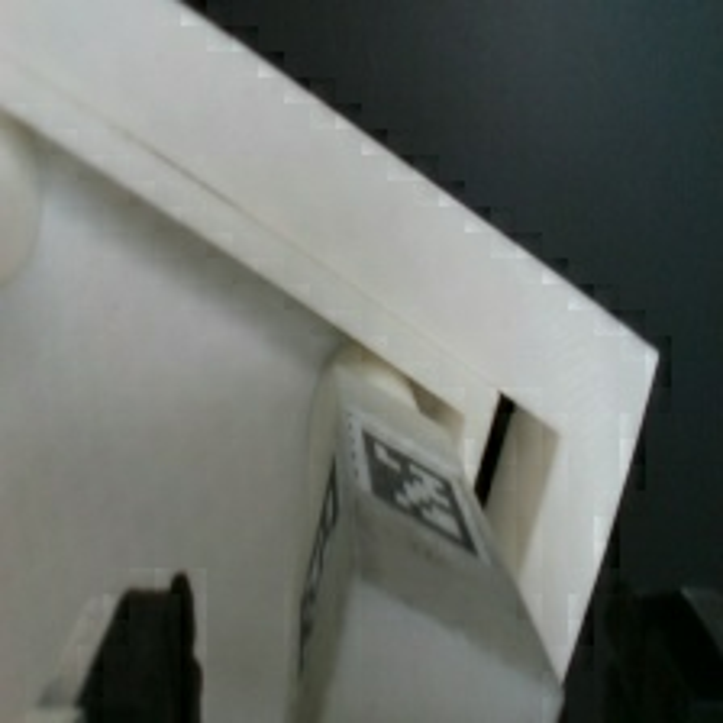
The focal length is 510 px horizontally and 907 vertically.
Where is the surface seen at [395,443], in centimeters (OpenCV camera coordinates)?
(0.6, 1.0, 10.5)

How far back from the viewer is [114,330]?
0.15 metres

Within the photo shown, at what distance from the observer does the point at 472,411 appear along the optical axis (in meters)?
0.13

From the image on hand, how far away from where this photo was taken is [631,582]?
0.562ft

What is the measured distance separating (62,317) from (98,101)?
0.169ft

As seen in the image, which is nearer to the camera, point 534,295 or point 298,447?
point 534,295

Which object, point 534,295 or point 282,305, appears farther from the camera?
point 282,305

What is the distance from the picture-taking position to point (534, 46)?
14.7cm

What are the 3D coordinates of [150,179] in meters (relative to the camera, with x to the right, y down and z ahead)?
(-0.049, -0.023, 0.116)

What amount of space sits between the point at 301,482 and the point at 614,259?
0.10 m

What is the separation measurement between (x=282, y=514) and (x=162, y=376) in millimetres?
43

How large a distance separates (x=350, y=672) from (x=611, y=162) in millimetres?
129

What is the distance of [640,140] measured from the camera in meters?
0.15

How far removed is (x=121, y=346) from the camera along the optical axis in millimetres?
150

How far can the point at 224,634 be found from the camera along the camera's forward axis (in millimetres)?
163

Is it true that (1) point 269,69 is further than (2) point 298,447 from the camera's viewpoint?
No

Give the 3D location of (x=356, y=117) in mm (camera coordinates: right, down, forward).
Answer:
(-3, -39, 147)

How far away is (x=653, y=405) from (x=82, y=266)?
0.17 m

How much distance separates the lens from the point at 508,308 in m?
0.12

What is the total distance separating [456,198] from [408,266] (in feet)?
0.12

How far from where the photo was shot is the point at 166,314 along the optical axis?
0.491 feet
